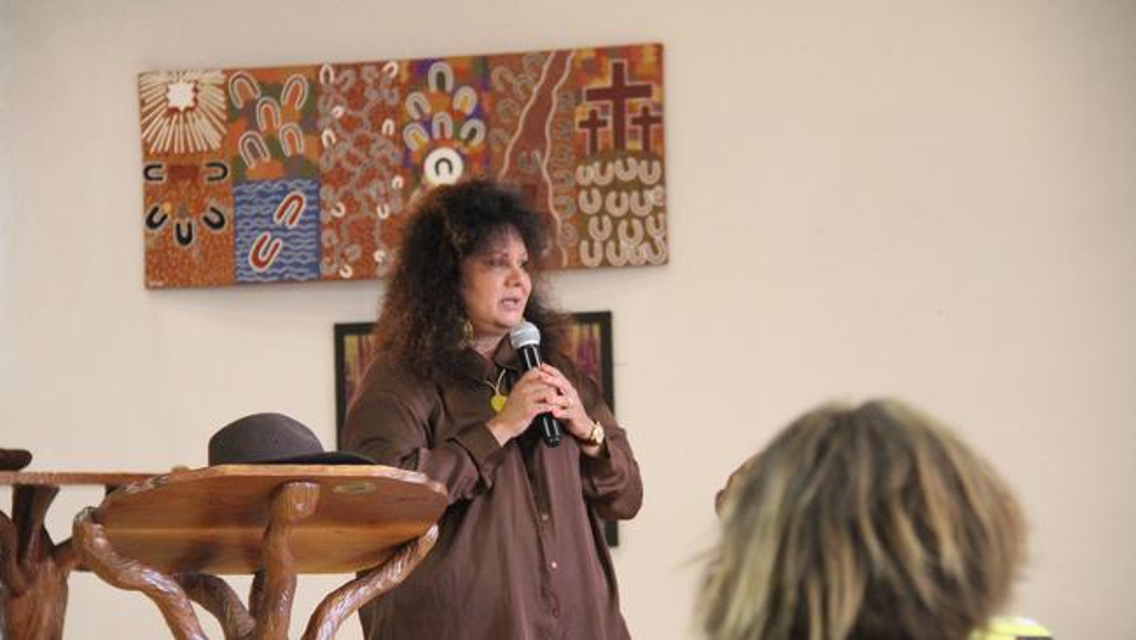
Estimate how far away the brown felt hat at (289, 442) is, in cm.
495.1
